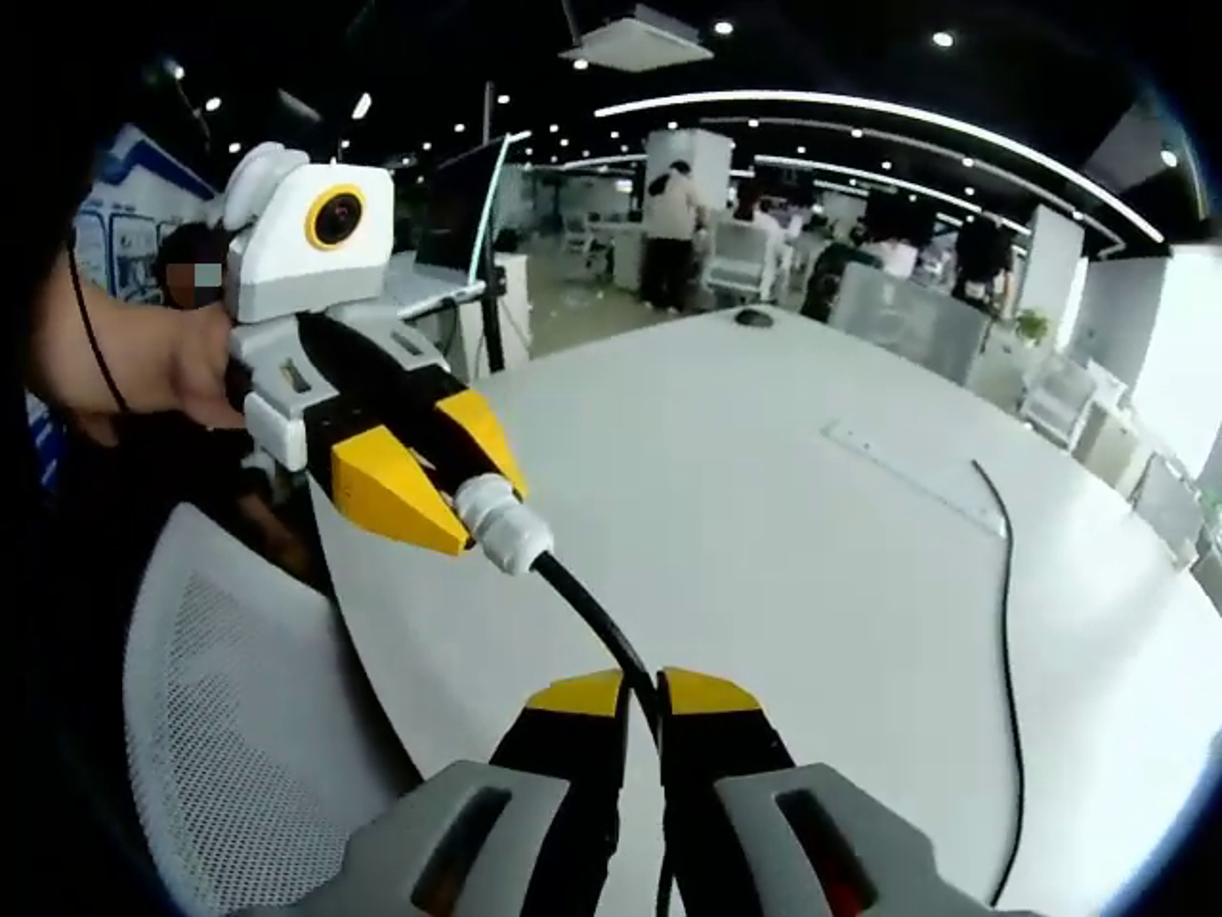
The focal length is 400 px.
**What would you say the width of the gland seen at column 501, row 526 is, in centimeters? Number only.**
1.8

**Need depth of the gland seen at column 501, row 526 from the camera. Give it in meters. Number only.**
0.108

